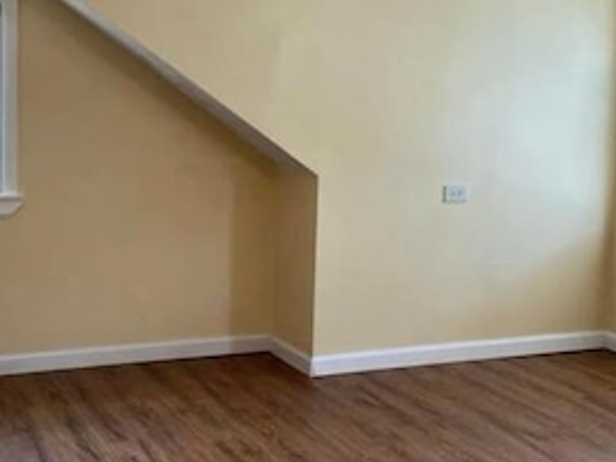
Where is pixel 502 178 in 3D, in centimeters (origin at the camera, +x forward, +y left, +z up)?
(548, -100, 28)

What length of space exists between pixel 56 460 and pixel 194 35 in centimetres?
189

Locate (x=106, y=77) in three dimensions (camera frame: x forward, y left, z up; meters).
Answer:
(4.90, 0.96, 0.74)

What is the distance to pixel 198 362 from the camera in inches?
209

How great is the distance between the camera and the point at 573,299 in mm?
5830

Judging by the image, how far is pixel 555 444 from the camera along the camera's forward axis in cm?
444

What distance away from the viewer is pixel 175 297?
528 centimetres

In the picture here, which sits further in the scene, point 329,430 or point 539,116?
point 539,116

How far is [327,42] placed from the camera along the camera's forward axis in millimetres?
4892

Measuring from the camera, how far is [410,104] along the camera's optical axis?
515 cm

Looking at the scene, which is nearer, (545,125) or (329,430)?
(329,430)

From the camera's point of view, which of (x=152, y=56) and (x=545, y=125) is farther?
(x=545, y=125)

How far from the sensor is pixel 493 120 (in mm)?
5390

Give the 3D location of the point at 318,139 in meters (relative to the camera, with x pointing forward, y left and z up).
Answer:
(4.95, -0.05, 0.44)

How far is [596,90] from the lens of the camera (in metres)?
5.66

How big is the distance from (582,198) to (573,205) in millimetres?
68

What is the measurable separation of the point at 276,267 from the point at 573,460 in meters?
1.83

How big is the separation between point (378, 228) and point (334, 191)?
0.31 metres

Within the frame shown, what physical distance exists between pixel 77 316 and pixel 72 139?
87cm

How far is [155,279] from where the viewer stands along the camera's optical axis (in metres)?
5.21

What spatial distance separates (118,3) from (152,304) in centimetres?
161
